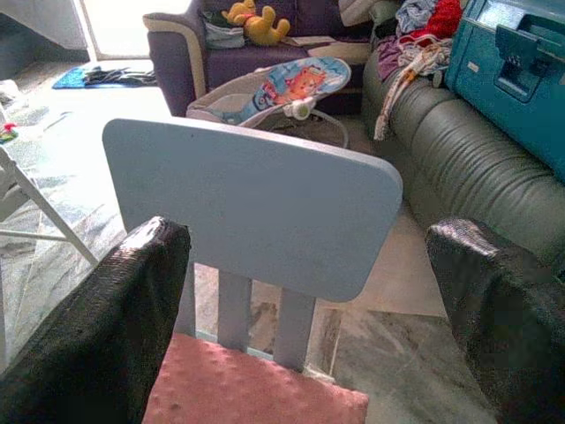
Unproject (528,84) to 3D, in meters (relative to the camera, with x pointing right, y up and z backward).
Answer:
(0.496, 0.249, -0.716)

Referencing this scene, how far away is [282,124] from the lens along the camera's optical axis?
134.8 cm

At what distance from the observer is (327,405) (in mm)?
441

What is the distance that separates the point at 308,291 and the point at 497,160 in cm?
55.6

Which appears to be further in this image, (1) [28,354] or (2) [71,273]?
(2) [71,273]

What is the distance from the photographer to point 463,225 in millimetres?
91

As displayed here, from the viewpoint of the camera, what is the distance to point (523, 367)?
65mm

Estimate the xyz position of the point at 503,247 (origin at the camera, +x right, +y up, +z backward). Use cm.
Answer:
(4.8, -0.8, -7.7)

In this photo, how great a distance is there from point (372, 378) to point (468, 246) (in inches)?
33.45

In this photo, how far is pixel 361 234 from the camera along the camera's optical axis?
0.38m

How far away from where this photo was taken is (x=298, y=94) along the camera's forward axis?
141.2 centimetres

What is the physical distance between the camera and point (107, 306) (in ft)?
0.20

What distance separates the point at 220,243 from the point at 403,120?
2.730 feet

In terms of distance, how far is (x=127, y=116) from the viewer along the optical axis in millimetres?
417

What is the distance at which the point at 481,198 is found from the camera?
0.74 m

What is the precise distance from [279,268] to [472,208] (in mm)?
530

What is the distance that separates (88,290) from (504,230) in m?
0.76

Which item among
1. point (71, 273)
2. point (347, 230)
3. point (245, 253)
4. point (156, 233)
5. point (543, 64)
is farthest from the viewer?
point (71, 273)

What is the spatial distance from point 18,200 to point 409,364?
0.92 m

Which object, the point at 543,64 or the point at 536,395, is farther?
the point at 543,64

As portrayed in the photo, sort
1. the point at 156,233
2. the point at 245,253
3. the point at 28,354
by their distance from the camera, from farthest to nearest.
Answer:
the point at 245,253 → the point at 156,233 → the point at 28,354

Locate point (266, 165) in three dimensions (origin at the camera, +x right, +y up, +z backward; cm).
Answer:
(-1.6, 4.5, -37.8)

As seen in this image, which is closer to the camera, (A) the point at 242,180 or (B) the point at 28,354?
(B) the point at 28,354
